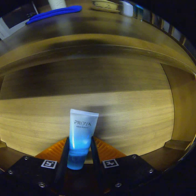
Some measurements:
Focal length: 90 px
**The open wooden drawer at (38,120) — depth? Give it in centimeters. A rough figure will do. Number only.**
15

**What is the distance between the camera and point (82,143)? Give it in centimeters. A rough figure will do. Number only.**
12

**Report the point-to-point distance between the open wooden drawer at (38,120) and the pale blue cosmetic tube at (81,133). Give it in centimeters. A rough figure will do. Number only.**
10

**How far off is point (140,91) from point (144,97)? Give it in centimeters. A rough figure will do. Number only.**
2

**Looking at this photo, would you say point (155,88) is nearer to the camera than the pale blue cosmetic tube at (81,133)? (Y/N)**
N

**Tell me the distance between the camera and point (62,75). Give it in centimeters. A rough figure will do. Number only.**
17

**Which of point (49,137) and point (144,97) is at the front, depth-wise?**
point (49,137)

**Could you figure out which of point (140,91) and point (89,159) is farther away?**
point (140,91)

